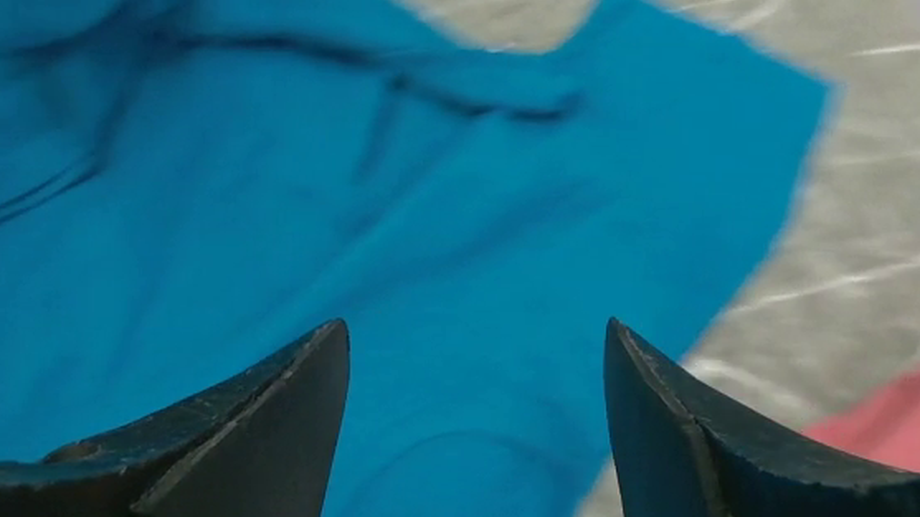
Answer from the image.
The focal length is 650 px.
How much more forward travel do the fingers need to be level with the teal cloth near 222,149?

0.192 m

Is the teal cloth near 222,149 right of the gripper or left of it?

left

